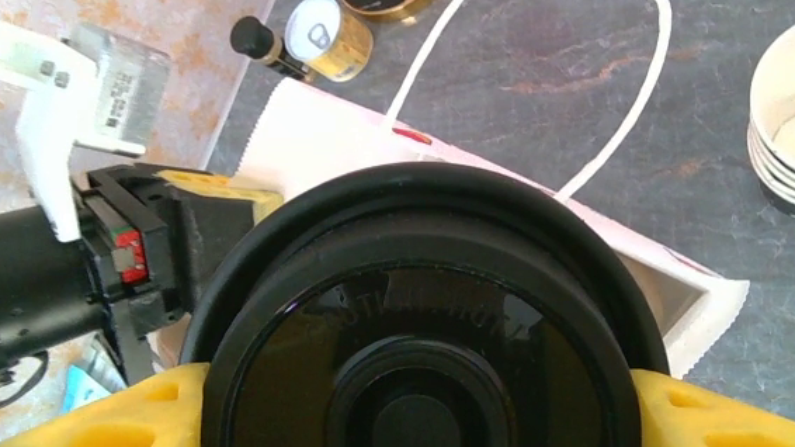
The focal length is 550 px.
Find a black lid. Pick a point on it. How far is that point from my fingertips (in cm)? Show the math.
Where the fingertips would meet: pixel (433, 401), depth ≈ 9.3 cm
Black lid: pixel (252, 38), depth ≈ 56.4 cm
Forward = object depth − fingertip depth = 56.4 − 9.3 = 47.1 cm
Right of the fingertips ≈ -18.5 cm
Down from the fingertips ≈ -19.6 cm
Straight-line distance = √(forward² + right² + down²) = √(47.1² + (-18.5)² + (-19.6)²) = 54.3 cm
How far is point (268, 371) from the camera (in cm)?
8.4
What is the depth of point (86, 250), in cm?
20.8
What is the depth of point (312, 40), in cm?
58.1
